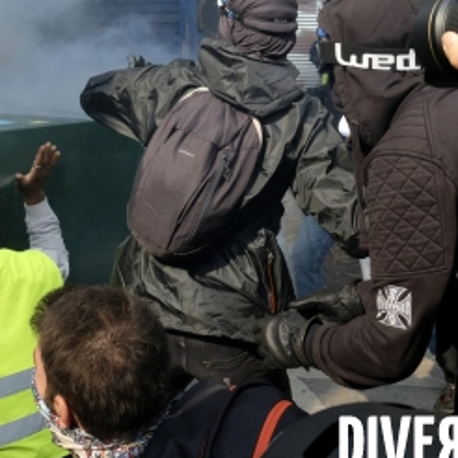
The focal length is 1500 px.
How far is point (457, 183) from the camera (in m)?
2.83
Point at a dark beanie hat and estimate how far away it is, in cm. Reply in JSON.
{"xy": [259, 19], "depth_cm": 396.6}
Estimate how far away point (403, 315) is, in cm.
288.7
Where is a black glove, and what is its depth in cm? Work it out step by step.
Position in the image: (332, 304)
Edge pixels: (289, 306), (362, 304)
Apparent size = √((362 - 289)² + (306 - 304)²) = 73 px
Physical size ≈ 15.5 cm
Depth = focal length · physical size / apparent size = 1500 · 15.5 / 73 = 318.5 cm
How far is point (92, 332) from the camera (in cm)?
282.2
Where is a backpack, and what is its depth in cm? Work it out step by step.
Position in the image: (194, 175)
Edge pixels: (155, 255), (228, 103)
Apparent size = √((228 - 155)² + (255 - 103)²) = 169 px
Physical size ≈ 40.3 cm
Depth = focal length · physical size / apparent size = 1500 · 40.3 / 169 = 357.7 cm
